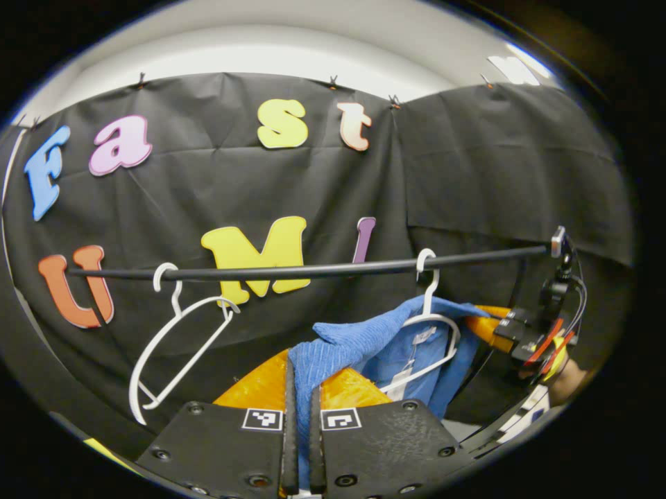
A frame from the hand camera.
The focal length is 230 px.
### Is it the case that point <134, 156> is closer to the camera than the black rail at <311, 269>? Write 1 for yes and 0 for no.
0

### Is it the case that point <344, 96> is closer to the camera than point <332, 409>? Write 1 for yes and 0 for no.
0

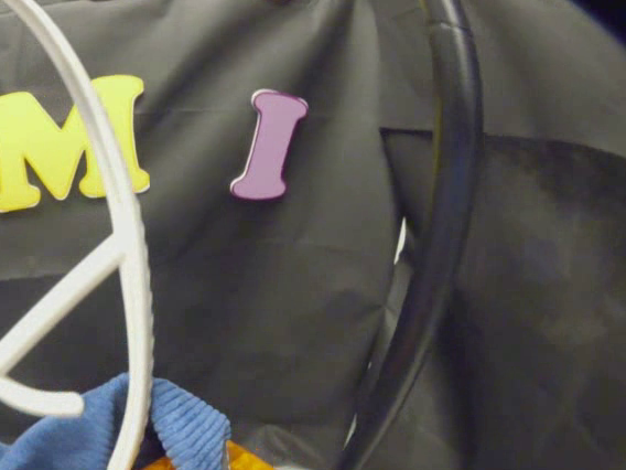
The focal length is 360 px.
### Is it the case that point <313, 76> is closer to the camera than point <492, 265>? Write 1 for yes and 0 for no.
0

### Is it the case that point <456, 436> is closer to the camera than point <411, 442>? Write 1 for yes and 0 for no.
1

